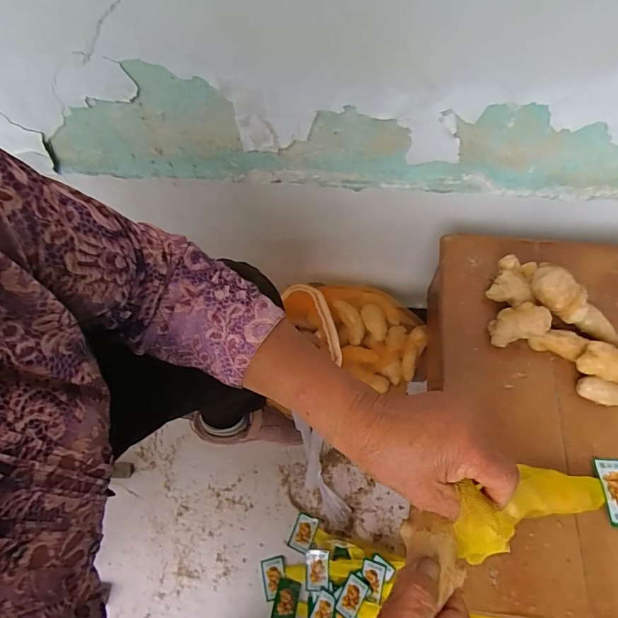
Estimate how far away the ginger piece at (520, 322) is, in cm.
45.2
